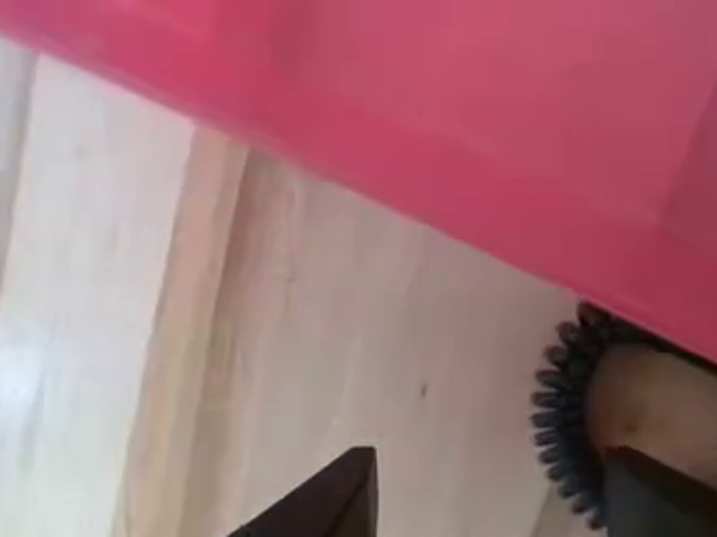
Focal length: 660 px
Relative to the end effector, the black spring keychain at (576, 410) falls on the right.
